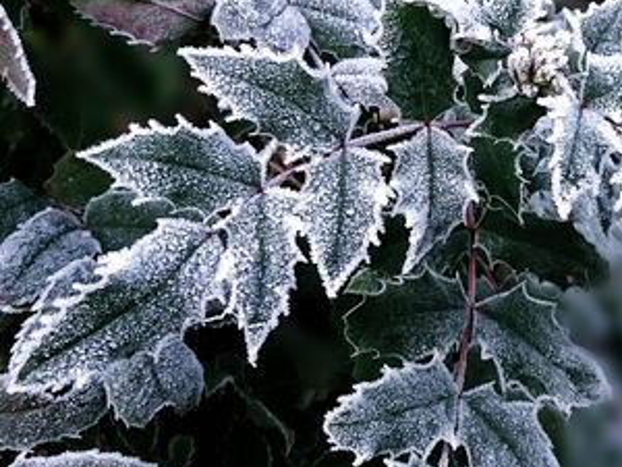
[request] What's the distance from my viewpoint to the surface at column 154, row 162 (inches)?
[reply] 23.5 in
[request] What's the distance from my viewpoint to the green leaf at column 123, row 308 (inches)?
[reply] 22.7 in
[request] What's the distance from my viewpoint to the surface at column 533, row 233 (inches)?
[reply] 25.9 in
